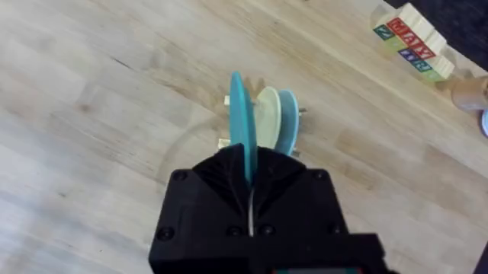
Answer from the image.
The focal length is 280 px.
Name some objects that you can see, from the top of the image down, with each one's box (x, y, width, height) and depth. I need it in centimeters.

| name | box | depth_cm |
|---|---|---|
| wooden letter block | [387, 18, 22, 17] | 44.3 |
| wooden letter block | [374, 24, 21, 16] | 47.2 |
| wooden letter block | [400, 30, 23, 17] | 45.1 |
| wooden letter block | [384, 36, 23, 16] | 47.9 |
| wooden letter block | [412, 43, 23, 16] | 45.6 |
| wooden letter block | [398, 49, 21, 13] | 48.3 |
| wooden letter block | [411, 60, 21, 12] | 48.7 |
| wooden letter block | [422, 69, 24, 13] | 49.2 |
| wooden cylinder | [451, 76, 37, 34] | 48.0 |
| pale yellow plate | [254, 87, 27, 62] | 37.7 |
| light blue plate | [275, 90, 24, 65] | 35.0 |

